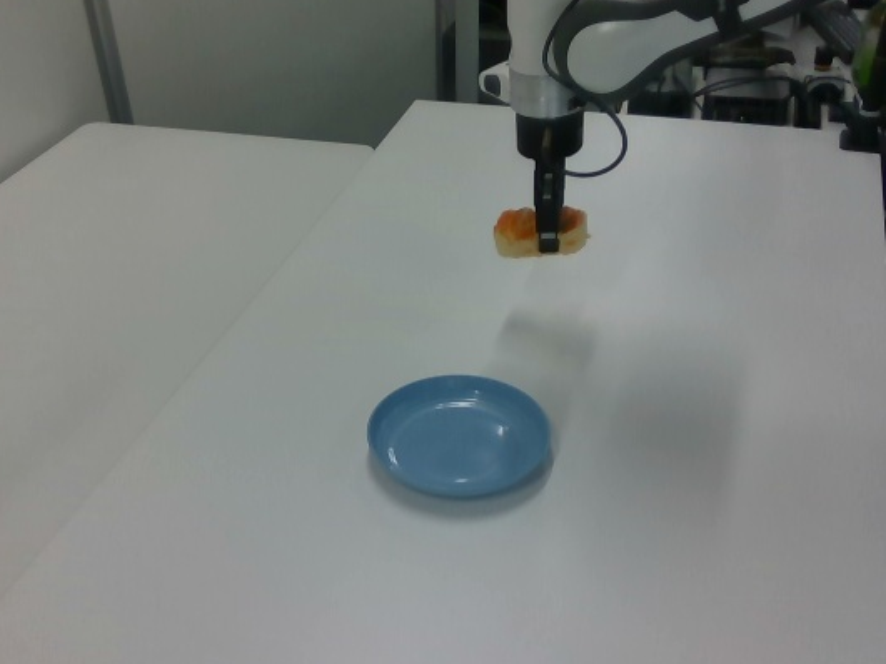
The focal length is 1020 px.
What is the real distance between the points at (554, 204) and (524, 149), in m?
0.07
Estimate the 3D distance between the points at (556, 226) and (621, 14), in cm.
28.9
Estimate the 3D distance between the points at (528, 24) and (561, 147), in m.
0.15
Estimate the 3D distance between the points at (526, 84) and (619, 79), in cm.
15.3
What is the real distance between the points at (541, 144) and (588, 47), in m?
0.19
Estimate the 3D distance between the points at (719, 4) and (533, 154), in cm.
28.6
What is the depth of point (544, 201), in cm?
113.6
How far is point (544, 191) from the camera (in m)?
1.14
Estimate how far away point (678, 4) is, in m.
0.90
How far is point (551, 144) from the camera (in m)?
1.12
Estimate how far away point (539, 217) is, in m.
1.16
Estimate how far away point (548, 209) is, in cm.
114.5
